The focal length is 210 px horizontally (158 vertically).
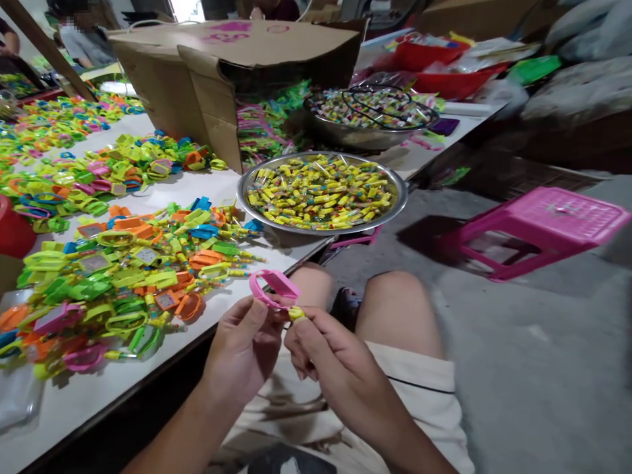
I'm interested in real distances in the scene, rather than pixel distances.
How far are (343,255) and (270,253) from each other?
71.7 centimetres

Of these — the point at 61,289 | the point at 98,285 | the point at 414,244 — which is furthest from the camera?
the point at 414,244

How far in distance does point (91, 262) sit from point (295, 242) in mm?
380

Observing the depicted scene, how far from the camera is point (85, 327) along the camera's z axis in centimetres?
23.4

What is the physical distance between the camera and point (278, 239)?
0.456 m

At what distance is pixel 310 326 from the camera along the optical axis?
190 millimetres

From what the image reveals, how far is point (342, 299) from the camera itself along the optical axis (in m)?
0.948

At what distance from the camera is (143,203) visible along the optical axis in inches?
18.85

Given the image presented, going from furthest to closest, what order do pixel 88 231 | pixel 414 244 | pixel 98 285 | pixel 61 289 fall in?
1. pixel 414 244
2. pixel 88 231
3. pixel 98 285
4. pixel 61 289

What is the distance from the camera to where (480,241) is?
1.359 m

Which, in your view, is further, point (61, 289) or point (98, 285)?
point (98, 285)

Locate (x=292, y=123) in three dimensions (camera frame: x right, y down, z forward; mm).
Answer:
(-80, -499, 690)

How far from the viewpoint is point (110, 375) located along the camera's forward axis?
24.2 centimetres

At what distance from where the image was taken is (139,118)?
0.862 metres

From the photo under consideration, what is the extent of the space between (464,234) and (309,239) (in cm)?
84.5

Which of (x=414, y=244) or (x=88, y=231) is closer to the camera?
(x=88, y=231)

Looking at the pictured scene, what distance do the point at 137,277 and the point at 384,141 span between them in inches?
29.80

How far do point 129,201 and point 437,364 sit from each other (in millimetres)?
813

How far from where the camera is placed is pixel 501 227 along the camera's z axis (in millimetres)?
1009

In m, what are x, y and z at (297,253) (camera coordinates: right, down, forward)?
(-0.042, 0.046, 0.444)

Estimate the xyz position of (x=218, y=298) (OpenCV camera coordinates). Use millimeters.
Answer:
(-179, 154, 350)

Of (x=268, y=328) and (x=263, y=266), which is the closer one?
(x=268, y=328)

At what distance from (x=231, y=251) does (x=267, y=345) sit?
22.1 cm
